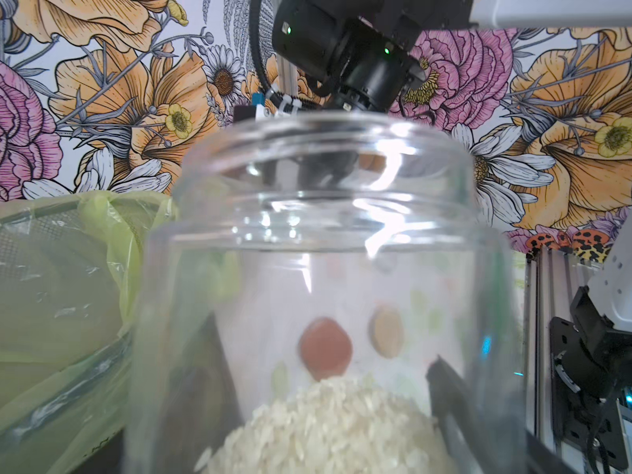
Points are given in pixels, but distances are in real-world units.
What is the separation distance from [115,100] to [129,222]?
32.5 centimetres

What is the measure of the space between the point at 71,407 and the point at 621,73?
2.533 ft

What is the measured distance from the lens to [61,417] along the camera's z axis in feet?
0.441

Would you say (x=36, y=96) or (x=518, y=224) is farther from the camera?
(x=518, y=224)

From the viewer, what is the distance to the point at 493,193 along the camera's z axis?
0.617m

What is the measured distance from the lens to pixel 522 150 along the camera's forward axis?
1.788 ft

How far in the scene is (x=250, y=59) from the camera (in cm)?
66.8

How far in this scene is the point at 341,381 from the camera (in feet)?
0.737

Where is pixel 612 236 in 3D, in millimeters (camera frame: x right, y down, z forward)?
(612, -1, 524)

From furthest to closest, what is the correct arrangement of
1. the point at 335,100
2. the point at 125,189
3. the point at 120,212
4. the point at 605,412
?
1. the point at 125,189
2. the point at 605,412
3. the point at 120,212
4. the point at 335,100

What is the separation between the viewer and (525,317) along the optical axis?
1.537 feet

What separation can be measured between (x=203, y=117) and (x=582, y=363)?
78.8 centimetres

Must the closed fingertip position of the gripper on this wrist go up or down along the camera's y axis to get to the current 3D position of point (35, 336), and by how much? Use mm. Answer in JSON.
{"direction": "down", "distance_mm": 40}

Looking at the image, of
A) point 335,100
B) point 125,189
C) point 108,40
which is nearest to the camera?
point 335,100

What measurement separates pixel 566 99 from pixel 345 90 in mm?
504

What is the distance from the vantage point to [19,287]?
10.20 inches

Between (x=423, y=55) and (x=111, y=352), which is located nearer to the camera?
(x=111, y=352)

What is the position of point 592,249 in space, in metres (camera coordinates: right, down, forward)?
(0.601, 0.026, 0.555)

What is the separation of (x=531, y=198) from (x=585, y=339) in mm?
349

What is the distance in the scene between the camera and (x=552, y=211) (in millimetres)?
566

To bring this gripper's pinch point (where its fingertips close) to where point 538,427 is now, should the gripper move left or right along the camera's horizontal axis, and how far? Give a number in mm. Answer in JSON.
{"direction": "right", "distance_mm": 294}

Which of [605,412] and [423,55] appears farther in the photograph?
[423,55]

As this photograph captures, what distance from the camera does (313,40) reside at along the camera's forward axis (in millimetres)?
239

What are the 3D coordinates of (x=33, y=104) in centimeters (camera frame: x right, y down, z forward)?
(-41.0, -18.0, 39.6)

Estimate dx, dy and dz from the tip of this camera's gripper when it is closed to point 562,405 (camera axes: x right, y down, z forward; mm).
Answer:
(333, 166, 259)

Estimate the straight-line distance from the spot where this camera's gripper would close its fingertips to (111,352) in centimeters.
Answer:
12.3

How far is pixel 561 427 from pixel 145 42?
849 millimetres
